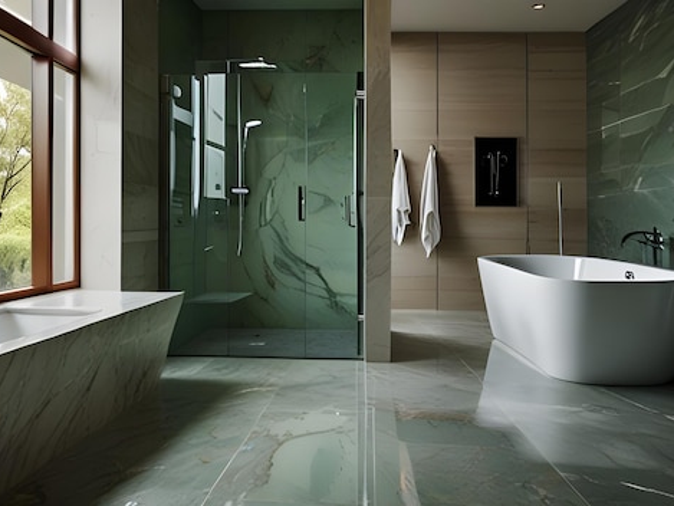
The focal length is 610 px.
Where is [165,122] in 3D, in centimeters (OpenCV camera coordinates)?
(-124, -94, 435)

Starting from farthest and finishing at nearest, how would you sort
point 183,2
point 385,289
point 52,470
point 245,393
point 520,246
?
1. point 520,246
2. point 183,2
3. point 385,289
4. point 245,393
5. point 52,470

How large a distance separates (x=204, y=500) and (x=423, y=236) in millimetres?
4527

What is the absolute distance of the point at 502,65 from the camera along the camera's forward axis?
6.27 metres

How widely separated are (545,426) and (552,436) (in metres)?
0.14

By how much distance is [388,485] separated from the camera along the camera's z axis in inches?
83.2

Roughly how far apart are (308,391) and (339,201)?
4.72 ft

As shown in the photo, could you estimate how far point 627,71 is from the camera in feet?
17.4

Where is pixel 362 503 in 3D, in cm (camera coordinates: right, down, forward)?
(8, 80, 196)

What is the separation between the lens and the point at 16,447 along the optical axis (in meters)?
1.94

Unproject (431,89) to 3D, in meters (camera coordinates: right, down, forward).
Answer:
(0.96, -1.66, 6.25)

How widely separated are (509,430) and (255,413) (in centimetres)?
118

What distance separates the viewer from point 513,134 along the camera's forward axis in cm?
627

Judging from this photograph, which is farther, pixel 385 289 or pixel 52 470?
pixel 385 289

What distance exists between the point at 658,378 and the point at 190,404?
266 cm

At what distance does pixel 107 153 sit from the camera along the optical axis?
382cm

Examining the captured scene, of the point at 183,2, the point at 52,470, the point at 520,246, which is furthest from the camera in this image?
the point at 520,246

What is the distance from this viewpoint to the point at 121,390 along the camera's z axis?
2807 millimetres

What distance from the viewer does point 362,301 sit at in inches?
166

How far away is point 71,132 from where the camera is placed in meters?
3.80

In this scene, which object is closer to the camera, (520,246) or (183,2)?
(183,2)

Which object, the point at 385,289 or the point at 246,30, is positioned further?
the point at 246,30

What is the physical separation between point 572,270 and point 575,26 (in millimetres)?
2572
